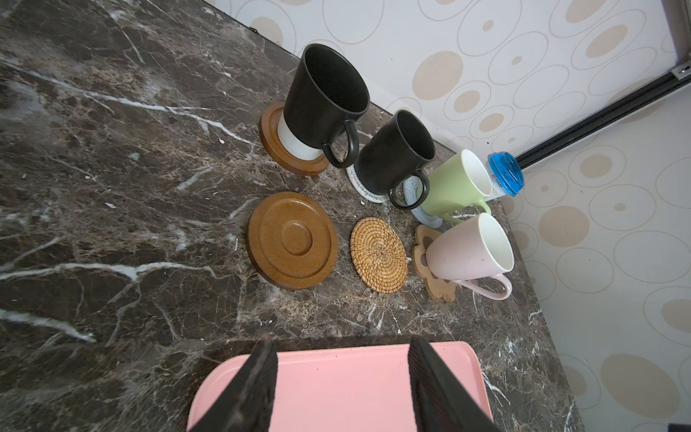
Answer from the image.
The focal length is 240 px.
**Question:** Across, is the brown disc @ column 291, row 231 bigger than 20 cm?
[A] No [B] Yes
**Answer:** [A]

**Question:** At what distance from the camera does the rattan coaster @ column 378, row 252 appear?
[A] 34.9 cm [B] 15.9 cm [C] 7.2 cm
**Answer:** [A]

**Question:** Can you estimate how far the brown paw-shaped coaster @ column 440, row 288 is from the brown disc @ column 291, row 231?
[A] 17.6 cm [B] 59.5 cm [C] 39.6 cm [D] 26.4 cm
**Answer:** [D]

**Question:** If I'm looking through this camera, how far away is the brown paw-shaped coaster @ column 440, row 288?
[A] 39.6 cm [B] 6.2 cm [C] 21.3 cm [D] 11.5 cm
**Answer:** [A]

